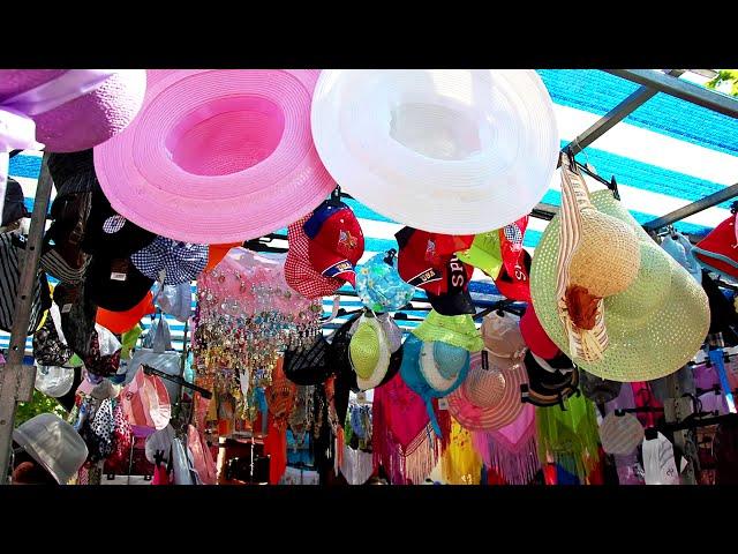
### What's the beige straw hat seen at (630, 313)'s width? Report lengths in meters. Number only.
0.38

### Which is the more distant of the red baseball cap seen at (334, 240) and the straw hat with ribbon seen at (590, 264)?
red baseball cap

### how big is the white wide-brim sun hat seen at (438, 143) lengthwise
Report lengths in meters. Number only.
0.42

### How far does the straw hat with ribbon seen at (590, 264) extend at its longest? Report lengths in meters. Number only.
0.37

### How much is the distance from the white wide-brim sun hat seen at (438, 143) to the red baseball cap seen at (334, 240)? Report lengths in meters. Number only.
0.66

